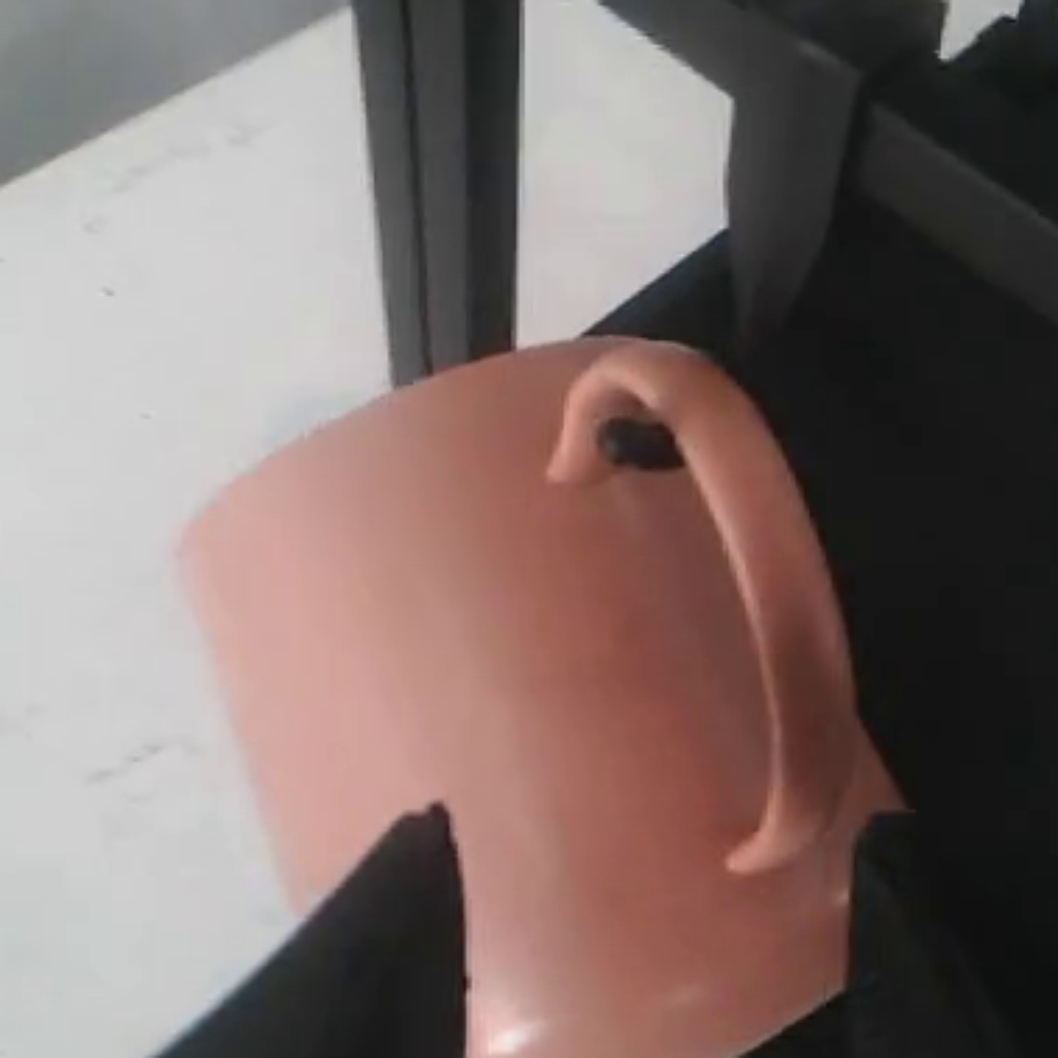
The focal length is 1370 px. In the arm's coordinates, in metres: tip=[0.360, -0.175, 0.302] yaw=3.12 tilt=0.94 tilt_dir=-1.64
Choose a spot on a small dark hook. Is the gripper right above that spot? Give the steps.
Small dark hook: at (643, 445)
Where the gripper would land: (624, 1051)
Gap right in the picture: about -0.001 m
Gap up in the picture: about 0.059 m
Picture right, in the arm's axes = (cos(yaw), sin(yaw)) = (cos(3.12), sin(3.12)) = (-1.000, 0.022)
Picture up, in the arm's axes = (-sin(yaw), cos(yaw)) = (-0.022, -1.000)
Move = gap right * picture right + gap up * picture up = -0.001 * (-1.000, 0.022) + 0.059 * (-0.022, -1.000) = (0.000, -0.059) m
Goal = tip + move = (0.360, -0.175) + (0.000, -0.059) = (0.360, -0.234) m
Length of the move = sqrt(0.000^2 + (-0.059)^2) = 0.059 m
Lined up (within 0.02 m)? 0.059 >= 0.02, so no
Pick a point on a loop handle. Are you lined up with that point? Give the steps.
Loop handle: at (774, 609)
Where the gripper would land: (624, 1051)
Gap right in the picture: about 0.013 m
Gap up in the picture: about 0.034 m
Picture right, in the arm's axes = (cos(yaw), sin(yaw)) = (cos(3.12), sin(3.12)) = (-1.000, 0.022)
Picture up, in the arm's axes = (-sin(yaw), cos(yaw)) = (-0.022, -1.000)
Move = gap right * picture right + gap up * picture up = 0.013 * (-1.000, 0.022) + 0.034 * (-0.022, -1.000) = (-0.014, -0.034) m
Goal = tip + move = (0.360, -0.175) + (-0.014, -0.034) = (0.346, -0.209) m
Length of the move = sqrt((-0.014)^2 + (-0.034)^2) = 0.037 m
Lined up (within 0.02 m)? 0.037 >= 0.02, so no
